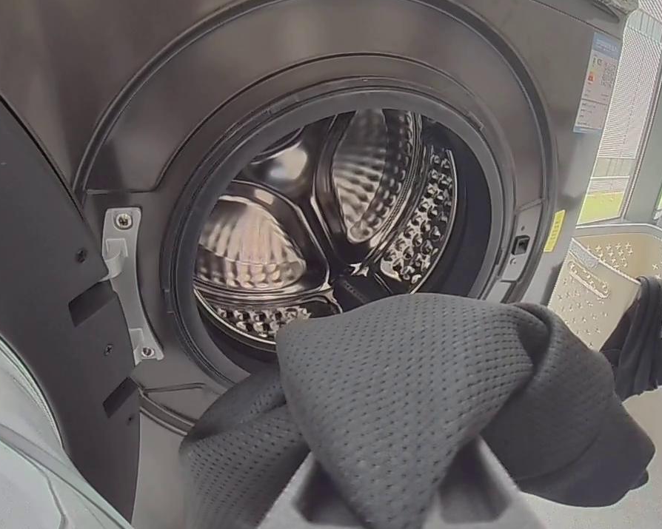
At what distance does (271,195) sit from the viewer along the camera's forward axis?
57.8 centimetres

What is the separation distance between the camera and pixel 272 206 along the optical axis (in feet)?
1.929

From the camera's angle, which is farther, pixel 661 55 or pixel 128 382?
pixel 661 55

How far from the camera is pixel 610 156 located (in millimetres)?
1442

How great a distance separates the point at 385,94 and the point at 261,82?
0.090 meters

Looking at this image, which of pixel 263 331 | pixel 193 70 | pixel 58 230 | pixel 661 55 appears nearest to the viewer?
pixel 58 230

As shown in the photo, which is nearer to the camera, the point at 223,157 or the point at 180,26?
the point at 180,26

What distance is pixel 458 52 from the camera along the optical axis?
10.03 inches

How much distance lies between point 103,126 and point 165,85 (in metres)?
0.045

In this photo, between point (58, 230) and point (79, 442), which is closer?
point (58, 230)

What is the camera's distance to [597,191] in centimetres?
152.4

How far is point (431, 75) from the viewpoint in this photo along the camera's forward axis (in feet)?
0.855

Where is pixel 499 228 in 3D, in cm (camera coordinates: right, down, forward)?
(17.2, -3.2, 37.0)

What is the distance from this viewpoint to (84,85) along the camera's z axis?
0.189 metres

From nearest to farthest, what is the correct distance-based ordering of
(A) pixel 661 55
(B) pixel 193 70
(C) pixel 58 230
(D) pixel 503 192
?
(C) pixel 58 230 < (B) pixel 193 70 < (D) pixel 503 192 < (A) pixel 661 55

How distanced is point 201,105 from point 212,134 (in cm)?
2.0

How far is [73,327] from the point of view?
0.195 meters

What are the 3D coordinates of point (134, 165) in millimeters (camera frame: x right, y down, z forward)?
(-126, -57, 228)

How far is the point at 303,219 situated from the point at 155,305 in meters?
0.351

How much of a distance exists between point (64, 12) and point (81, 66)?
1.28 inches

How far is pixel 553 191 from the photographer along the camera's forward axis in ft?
1.216

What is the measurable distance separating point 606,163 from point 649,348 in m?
1.313

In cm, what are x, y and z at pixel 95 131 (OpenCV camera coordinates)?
(-14.3, -7.2, 20.5)
